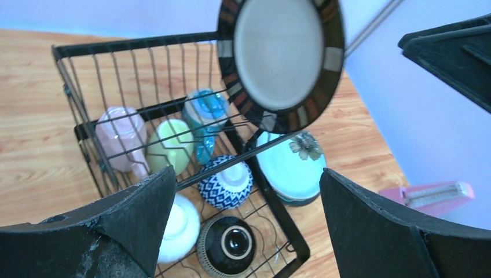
Prompt: Which is farther from the robot gripper's fingertips: the blue patterned bowl near [224, 188], or the black-rimmed cream plate near [280, 43]?
Response: The blue patterned bowl

Prompt: To place the black-rimmed cream plate near [280, 43] at the white bowl near [181, 234], which direction across the image would it travel, left or right?
Response: Left

Prompt: which way does the blue patterned bowl near [224, 188] move in the image to get to the white bowl near [181, 234], up or down?
Response: Down

